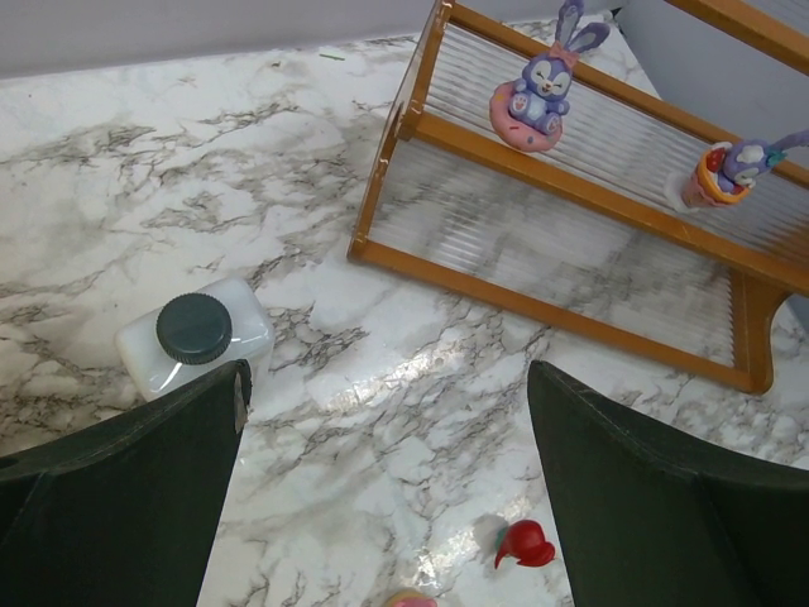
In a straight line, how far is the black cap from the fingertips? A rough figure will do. 14 cm
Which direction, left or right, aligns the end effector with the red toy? right
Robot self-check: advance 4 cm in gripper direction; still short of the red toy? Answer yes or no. no
